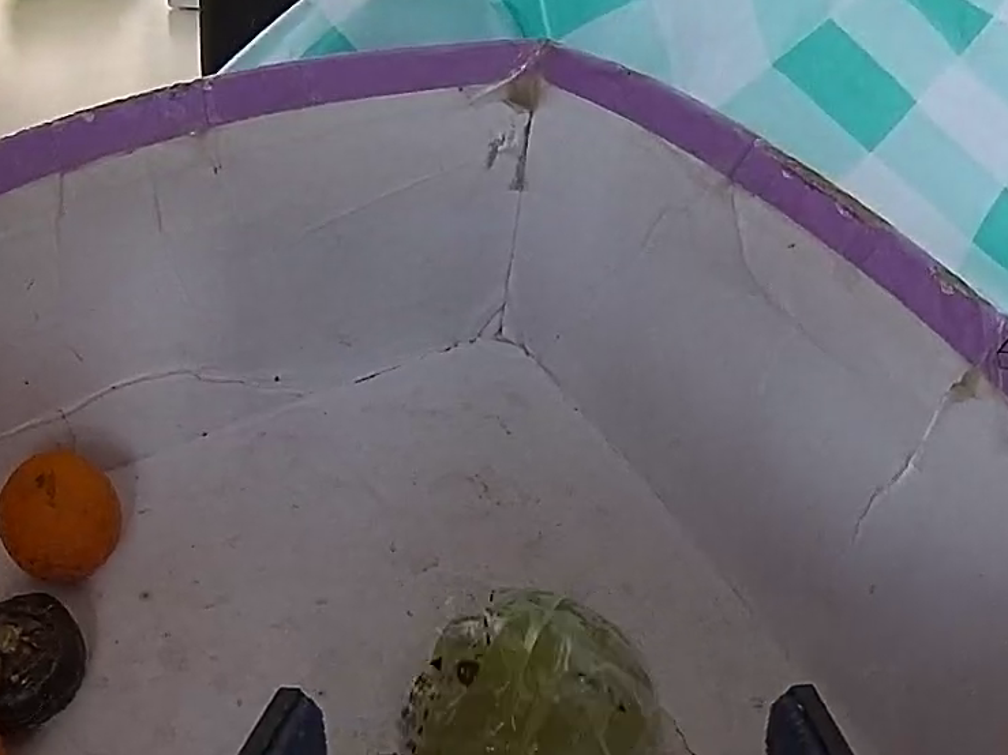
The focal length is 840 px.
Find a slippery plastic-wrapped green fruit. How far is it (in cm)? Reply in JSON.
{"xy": [531, 707], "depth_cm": 18.0}
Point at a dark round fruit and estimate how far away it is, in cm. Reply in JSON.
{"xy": [23, 658], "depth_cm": 18.2}
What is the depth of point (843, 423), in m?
0.203
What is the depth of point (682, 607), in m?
0.241
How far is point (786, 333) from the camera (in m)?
0.209
